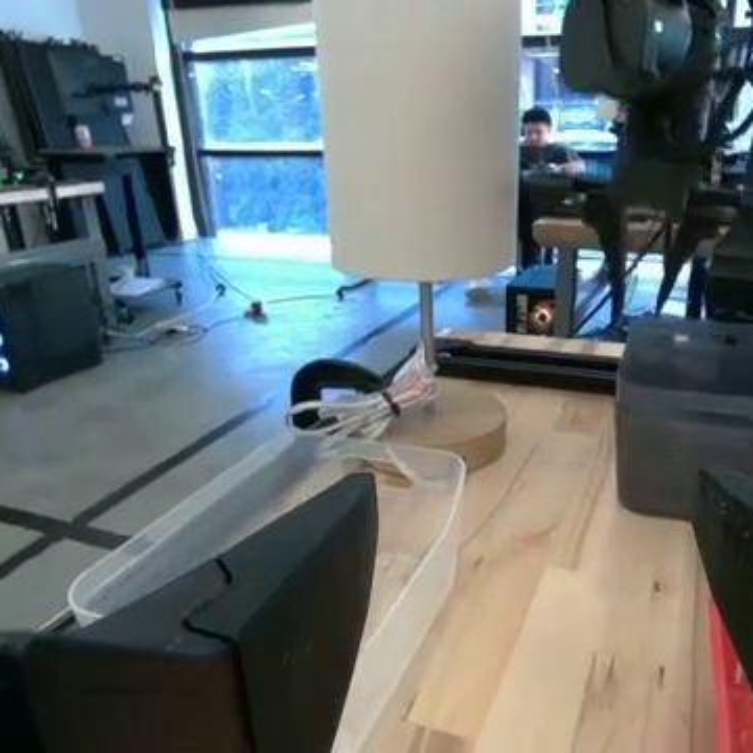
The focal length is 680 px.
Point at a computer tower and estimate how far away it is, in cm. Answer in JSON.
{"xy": [34, 321], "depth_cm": 310.8}
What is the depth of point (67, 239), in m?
3.639
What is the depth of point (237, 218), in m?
5.291
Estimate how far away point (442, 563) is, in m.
0.409
